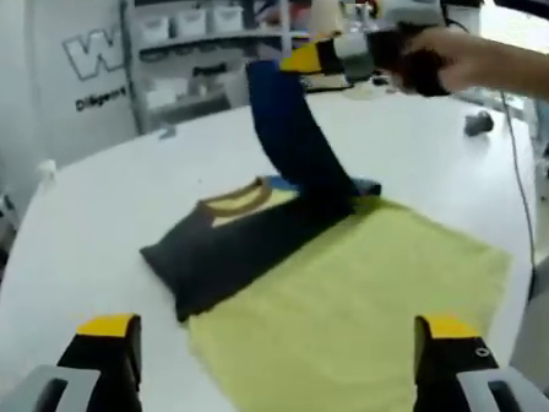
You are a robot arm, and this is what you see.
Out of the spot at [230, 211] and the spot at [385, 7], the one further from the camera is the spot at [230, 211].
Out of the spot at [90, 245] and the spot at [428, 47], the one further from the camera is the spot at [90, 245].
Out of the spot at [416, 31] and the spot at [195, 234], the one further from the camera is the spot at [195, 234].
